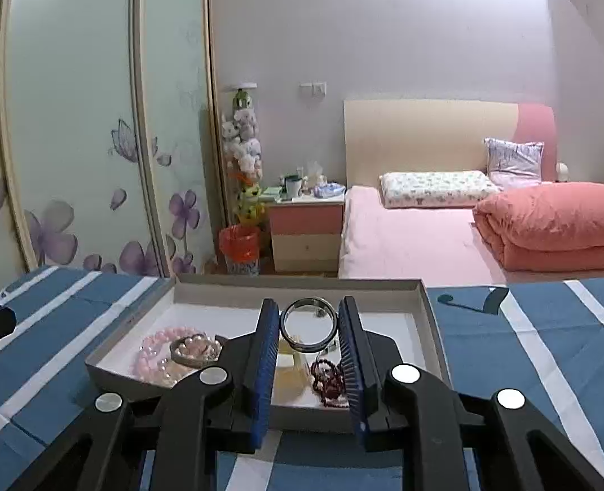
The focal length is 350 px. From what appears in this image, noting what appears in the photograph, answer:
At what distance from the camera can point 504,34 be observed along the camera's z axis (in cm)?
172.7

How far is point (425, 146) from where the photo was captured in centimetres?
203.9

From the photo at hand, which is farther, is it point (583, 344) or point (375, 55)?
point (375, 55)

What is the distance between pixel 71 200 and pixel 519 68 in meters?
2.641

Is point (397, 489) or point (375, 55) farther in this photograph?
point (375, 55)

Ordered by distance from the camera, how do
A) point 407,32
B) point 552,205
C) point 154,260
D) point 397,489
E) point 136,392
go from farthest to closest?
1. point 407,32
2. point 154,260
3. point 552,205
4. point 136,392
5. point 397,489

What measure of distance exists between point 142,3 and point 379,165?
1676mm

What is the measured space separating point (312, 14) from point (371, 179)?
1176mm

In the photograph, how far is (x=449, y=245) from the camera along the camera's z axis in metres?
1.318

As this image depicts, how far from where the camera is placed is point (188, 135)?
193.0 centimetres

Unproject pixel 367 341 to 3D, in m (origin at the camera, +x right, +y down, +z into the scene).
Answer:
(0.019, 0.028, 0.096)

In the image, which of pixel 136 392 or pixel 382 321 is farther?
pixel 382 321

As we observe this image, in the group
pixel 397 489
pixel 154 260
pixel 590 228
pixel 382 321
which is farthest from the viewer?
pixel 154 260

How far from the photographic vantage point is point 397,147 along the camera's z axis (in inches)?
81.76

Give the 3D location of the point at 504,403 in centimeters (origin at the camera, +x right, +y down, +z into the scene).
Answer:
(4.6, 3.7, 6.4)

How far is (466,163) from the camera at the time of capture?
79.31 inches

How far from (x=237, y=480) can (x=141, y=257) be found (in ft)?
5.005

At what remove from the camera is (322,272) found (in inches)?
84.34

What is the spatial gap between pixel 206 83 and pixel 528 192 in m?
2.016

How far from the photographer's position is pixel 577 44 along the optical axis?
5.262 feet

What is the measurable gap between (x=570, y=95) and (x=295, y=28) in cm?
201.5

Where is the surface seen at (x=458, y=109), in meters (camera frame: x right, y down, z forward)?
(0.993, -0.853, 1.932)

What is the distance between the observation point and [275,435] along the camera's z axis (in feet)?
0.811
